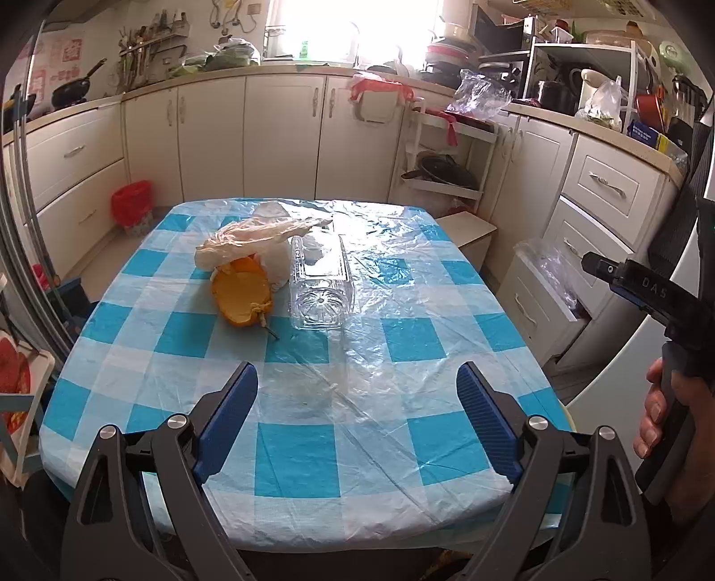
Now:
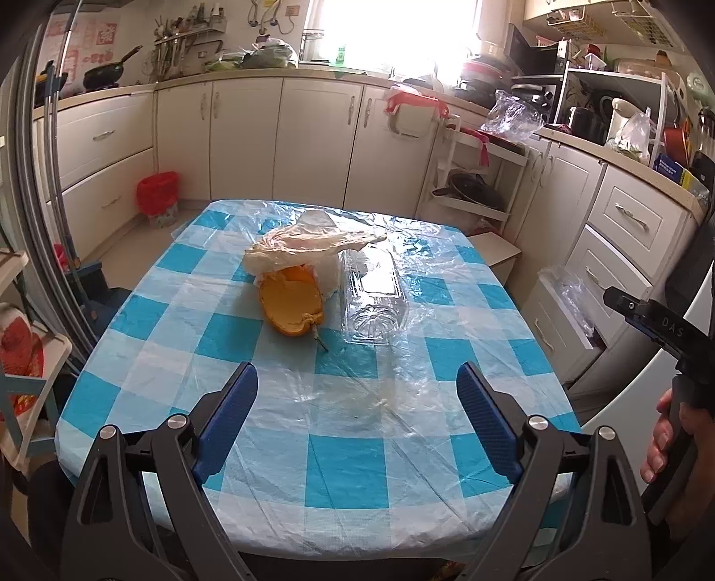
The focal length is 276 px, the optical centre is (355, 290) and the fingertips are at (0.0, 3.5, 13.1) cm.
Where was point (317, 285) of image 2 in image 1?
[265, 274]
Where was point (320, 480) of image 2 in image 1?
[269, 468]
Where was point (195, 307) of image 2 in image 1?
[156, 308]
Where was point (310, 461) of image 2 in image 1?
[259, 449]
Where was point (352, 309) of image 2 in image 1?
[298, 294]
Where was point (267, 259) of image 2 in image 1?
[215, 253]
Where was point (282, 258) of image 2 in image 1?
[229, 251]
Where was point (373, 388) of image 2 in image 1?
[324, 373]
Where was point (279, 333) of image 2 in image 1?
[230, 324]
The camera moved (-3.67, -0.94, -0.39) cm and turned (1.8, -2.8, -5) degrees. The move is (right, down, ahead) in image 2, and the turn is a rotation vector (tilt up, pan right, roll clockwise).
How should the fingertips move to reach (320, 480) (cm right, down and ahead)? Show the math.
In image 1: (269, 468)
Lens distortion: too large to triangulate
Depth by eye ≈ 15.2 cm
Right of the camera ≈ -2.3 cm
Down from the camera ≈ 12.7 cm
From the fingertips = (right, down, depth) − fingertips = (-2.3, 12.7, 15.2) − (0.0, 3.5, 13.1) = (-2.3, 9.2, 2.1) cm
Between the fingers? no
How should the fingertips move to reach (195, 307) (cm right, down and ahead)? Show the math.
In image 1: (156, 308)
Lens distortion: too large to triangulate
Depth by eye ≈ 25.6 cm
Right of the camera ≈ -16.8 cm
Down from the camera ≈ 1.8 cm
From the fingertips = (right, down, depth) − fingertips = (-16.8, 1.8, 25.6) − (0.0, 3.5, 13.1) = (-16.8, -1.7, 12.5) cm
Between the fingers? no
